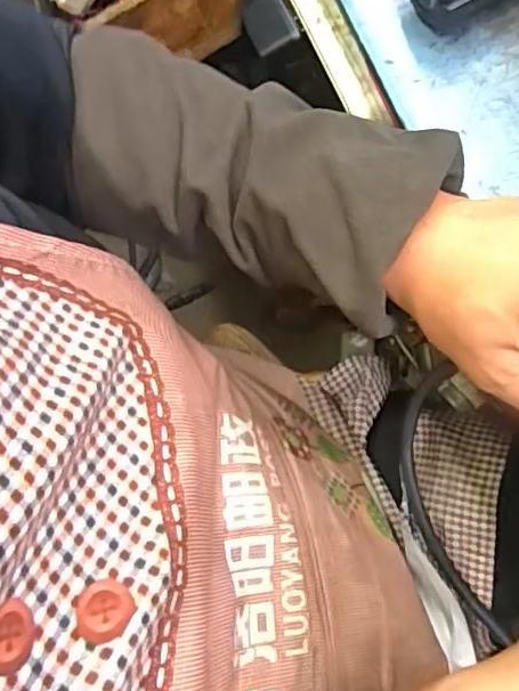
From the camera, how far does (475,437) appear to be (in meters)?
0.438

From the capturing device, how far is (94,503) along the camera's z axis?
22.6 cm

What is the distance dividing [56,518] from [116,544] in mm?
24

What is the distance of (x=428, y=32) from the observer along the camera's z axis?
38.1cm

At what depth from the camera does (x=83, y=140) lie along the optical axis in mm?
341

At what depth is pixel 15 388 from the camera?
0.201 meters

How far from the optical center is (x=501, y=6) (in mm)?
372

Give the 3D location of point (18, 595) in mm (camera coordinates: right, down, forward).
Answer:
(-57, 62, 196)

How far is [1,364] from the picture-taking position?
20.0 cm

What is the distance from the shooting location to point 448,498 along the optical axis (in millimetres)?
425

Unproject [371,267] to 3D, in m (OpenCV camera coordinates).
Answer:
(0.051, -0.036, 0.282)

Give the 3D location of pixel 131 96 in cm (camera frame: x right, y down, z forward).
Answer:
(-5.9, -12.6, 33.6)

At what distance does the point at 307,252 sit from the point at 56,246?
0.334ft

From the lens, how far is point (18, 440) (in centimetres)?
19.2
